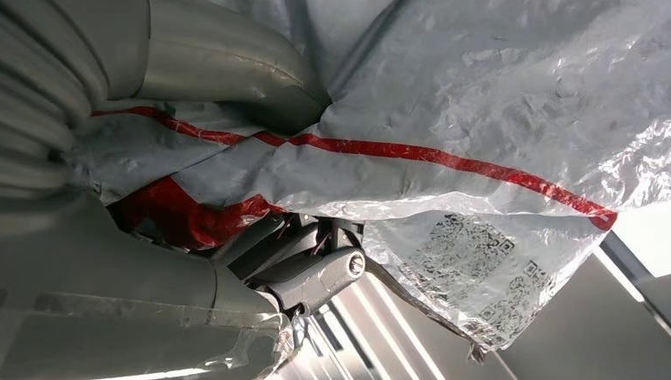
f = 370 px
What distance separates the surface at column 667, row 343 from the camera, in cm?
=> 285.7cm
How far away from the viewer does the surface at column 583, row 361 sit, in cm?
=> 335.1cm
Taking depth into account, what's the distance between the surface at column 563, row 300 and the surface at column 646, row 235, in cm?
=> 84.2cm
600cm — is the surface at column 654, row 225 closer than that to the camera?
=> Yes
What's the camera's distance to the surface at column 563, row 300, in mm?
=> 3316mm
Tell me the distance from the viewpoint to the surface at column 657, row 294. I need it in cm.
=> 285.3cm
